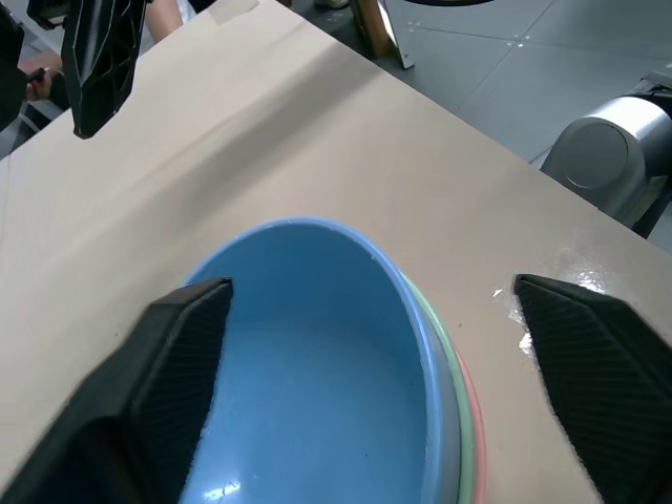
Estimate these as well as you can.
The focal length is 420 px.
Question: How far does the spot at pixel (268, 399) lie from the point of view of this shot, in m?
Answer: 0.191 metres.

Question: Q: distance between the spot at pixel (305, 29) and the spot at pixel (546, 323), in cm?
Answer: 44.5 centimetres.

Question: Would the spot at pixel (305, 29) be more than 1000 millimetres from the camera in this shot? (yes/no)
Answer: No.

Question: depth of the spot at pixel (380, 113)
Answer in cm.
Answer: 31.1 centimetres.

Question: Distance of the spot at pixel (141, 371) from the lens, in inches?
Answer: 2.4 inches.

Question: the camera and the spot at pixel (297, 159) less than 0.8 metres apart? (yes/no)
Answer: Yes.

